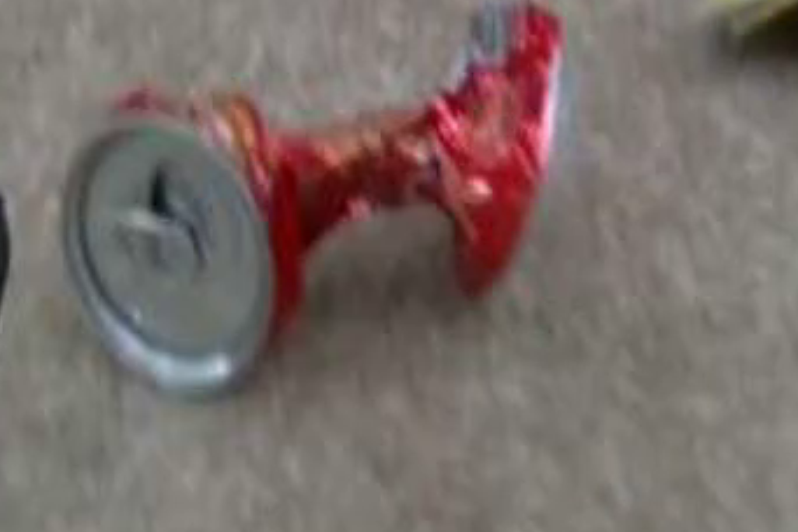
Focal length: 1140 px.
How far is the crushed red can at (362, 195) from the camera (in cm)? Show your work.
Real size ≈ 12.0 cm
Endpoints: (69, 268), (556, 148)
Apparent size = √((556 − 69)² + (268 − 148)²) = 502 px
Depth = focal length × real size / apparent size = 1140 × 12.0 / 502 = 27.3 cm
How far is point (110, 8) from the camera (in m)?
0.379
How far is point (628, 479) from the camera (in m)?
0.268
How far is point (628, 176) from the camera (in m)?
0.327
